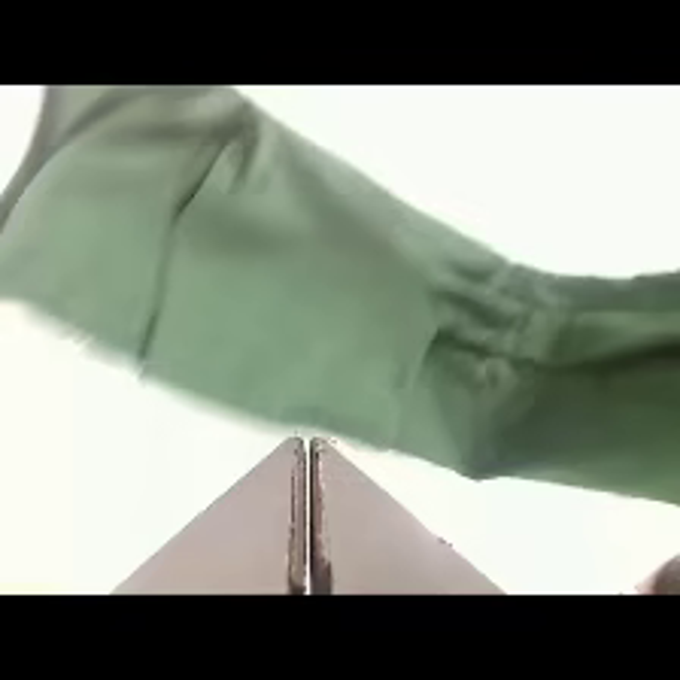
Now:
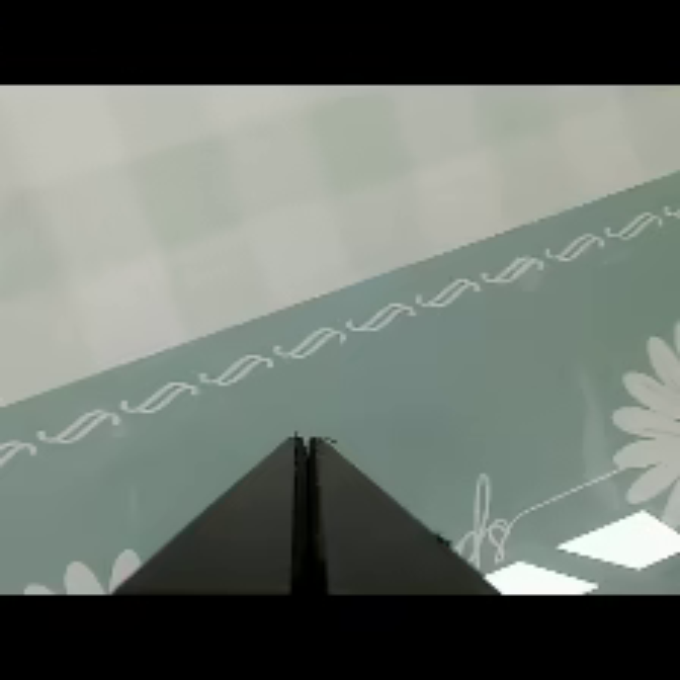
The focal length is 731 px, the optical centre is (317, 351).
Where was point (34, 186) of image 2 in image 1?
out of view
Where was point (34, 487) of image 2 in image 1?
out of view
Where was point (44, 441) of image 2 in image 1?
out of view
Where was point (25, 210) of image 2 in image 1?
out of view
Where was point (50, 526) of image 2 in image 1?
out of view
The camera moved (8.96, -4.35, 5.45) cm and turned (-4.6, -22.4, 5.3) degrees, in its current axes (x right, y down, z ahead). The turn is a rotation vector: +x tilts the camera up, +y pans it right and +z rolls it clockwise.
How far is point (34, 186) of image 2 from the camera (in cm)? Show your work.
Same point in image 1: out of view, so can't triangulate
Depth by eye ~ 28.6 cm
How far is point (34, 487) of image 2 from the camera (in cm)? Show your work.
Same point in image 1: out of view, so can't triangulate
Depth by eye ~ 29.4 cm
